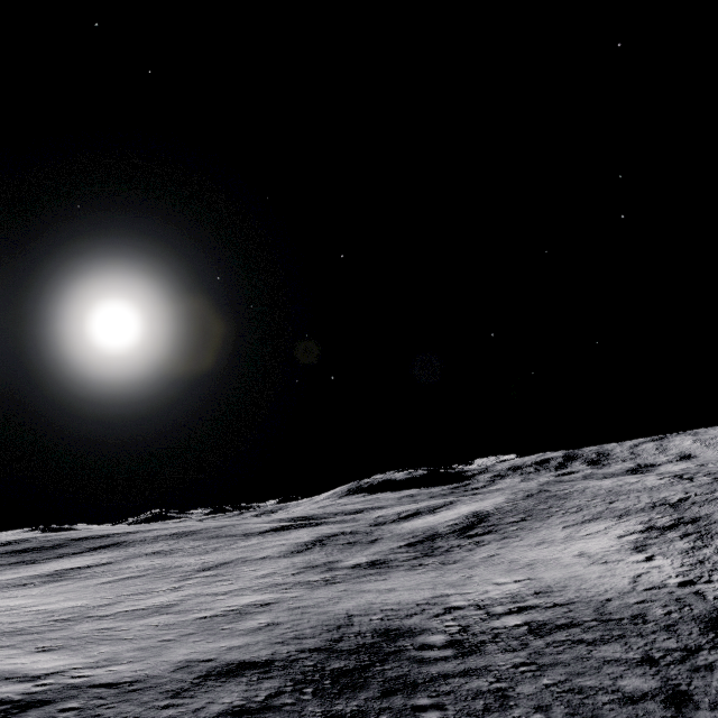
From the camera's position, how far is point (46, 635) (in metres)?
15.9

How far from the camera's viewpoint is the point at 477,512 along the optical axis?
48812 mm

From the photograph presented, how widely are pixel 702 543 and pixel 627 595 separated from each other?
11676 mm

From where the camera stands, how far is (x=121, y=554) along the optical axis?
51.4 meters

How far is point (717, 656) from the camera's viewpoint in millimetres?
11047

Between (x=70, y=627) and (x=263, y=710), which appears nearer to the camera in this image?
(x=263, y=710)

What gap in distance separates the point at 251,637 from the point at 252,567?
61.1 feet

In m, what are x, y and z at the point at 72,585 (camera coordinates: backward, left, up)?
(-31.83, 25.41, -20.04)

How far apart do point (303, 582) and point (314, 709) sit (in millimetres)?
15267

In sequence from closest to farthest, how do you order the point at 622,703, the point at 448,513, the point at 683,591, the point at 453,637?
the point at 622,703
the point at 453,637
the point at 683,591
the point at 448,513

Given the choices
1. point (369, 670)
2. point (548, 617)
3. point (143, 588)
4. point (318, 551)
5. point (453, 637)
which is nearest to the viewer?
point (369, 670)

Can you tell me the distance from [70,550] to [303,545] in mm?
48417

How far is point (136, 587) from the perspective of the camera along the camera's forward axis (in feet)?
90.2

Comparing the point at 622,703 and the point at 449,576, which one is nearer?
the point at 622,703

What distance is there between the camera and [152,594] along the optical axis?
24.5 meters

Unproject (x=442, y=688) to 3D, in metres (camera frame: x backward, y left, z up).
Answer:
(-10.59, -2.46, -9.71)

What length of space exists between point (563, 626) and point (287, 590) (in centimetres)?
1539

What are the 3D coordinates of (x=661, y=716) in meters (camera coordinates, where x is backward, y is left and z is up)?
(-8.82, -7.43, -8.78)

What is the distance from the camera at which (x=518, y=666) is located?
37.5ft

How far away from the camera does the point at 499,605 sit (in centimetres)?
1691

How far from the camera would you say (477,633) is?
14.1 metres

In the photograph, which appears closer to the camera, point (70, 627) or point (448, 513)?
point (70, 627)

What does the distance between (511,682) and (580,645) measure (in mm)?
3725
